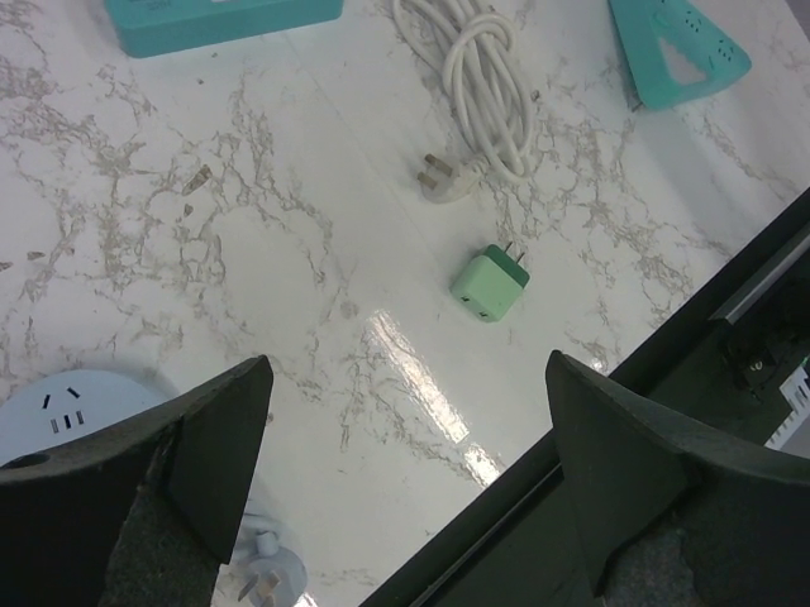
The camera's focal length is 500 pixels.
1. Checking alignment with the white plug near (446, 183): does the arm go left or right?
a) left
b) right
b) right
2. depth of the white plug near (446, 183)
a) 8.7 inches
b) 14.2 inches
b) 14.2 inches
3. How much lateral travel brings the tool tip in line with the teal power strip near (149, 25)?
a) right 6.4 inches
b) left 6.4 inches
b) left 6.4 inches
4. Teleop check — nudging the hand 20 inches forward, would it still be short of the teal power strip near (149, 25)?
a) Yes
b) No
b) No
